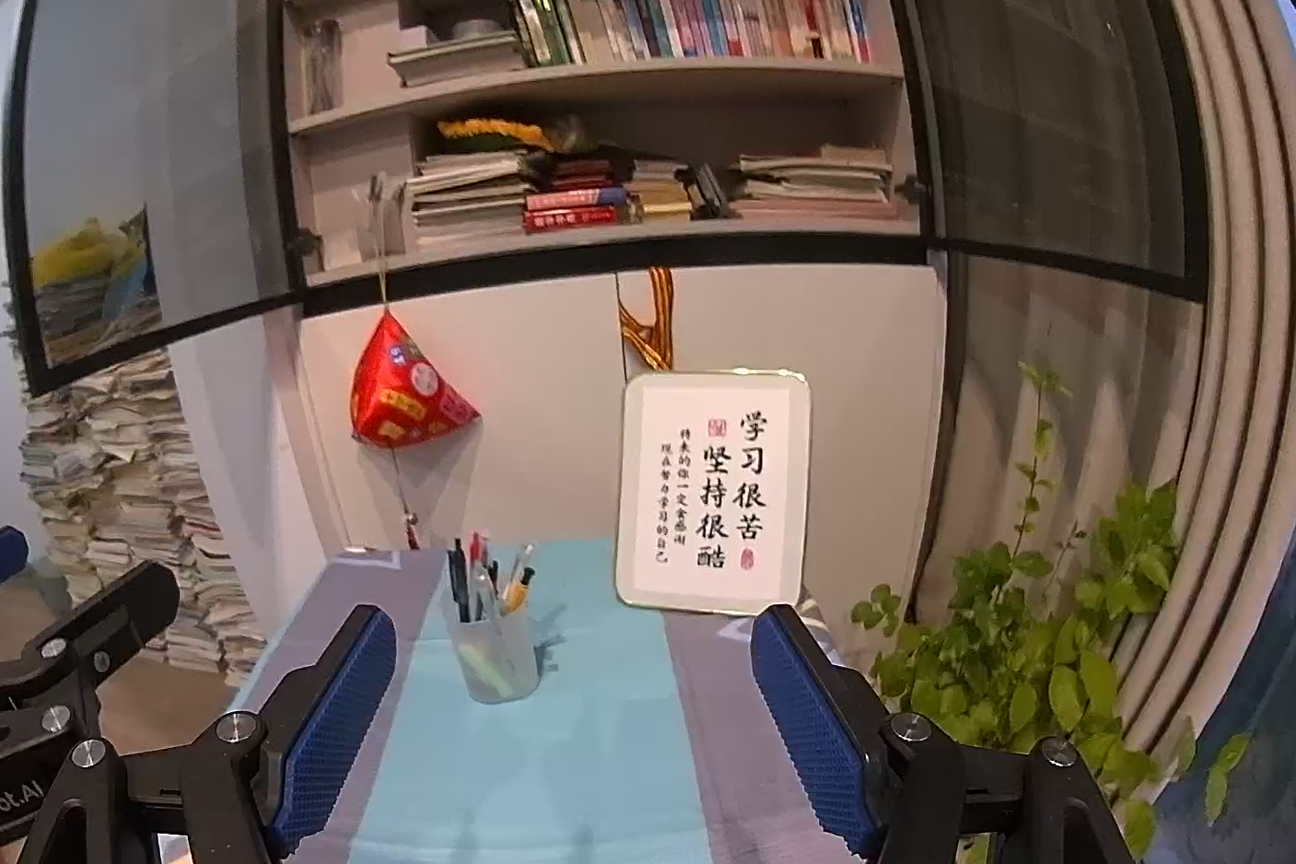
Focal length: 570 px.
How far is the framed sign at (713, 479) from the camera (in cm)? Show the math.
Real size ≈ 24.5 cm
Opposite edges: (707, 613), (719, 370)
Apparent size = √((719 − 707)² + (613 − 370)²) = 243 px
Distance from the camera = focal length × real size ÷ apparent size = 570 × 24.5 ÷ 243 = 57.5 cm
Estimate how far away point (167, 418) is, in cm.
93.1
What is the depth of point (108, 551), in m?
1.115
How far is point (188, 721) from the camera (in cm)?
103.1
